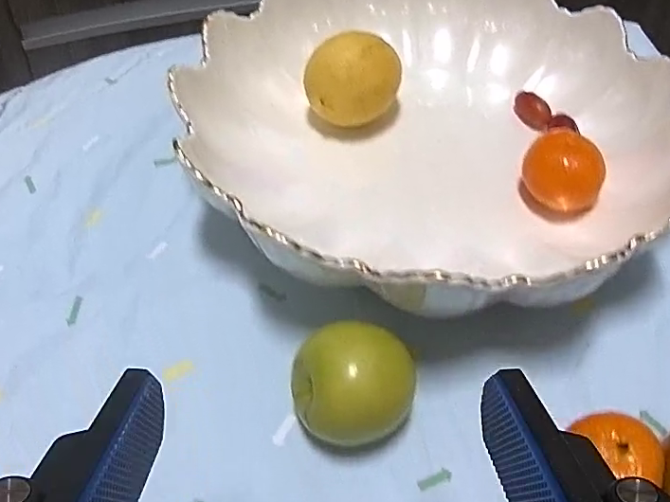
[request] To grasp the green apple, what opening width is needed in millimeters? Number only.
[reply] 45
[request] If I'm looking through this camera, how far away is the white scalloped bowl in millimeters? Number only.
[reply] 302
